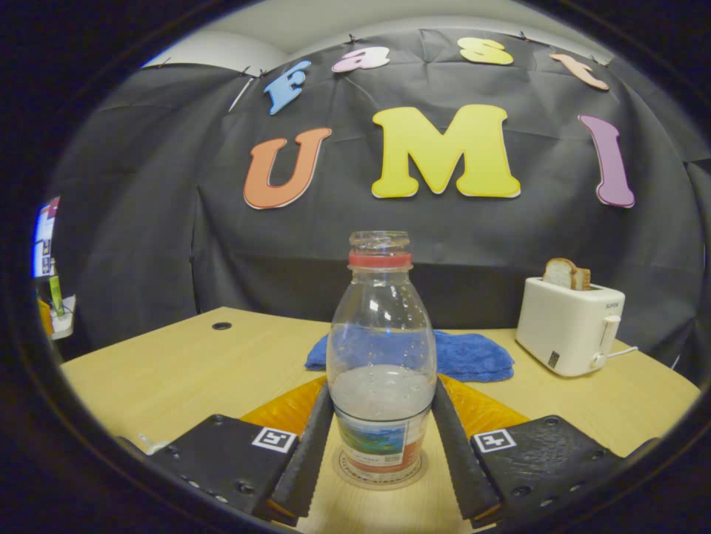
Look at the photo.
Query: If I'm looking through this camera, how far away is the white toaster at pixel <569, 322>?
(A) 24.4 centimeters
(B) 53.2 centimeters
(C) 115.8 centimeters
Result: A
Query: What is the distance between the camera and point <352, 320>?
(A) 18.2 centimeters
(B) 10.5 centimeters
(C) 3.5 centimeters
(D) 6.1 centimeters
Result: B
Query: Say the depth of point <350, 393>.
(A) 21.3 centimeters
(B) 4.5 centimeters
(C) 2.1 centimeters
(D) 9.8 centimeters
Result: D
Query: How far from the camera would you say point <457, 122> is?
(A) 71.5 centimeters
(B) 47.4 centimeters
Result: B
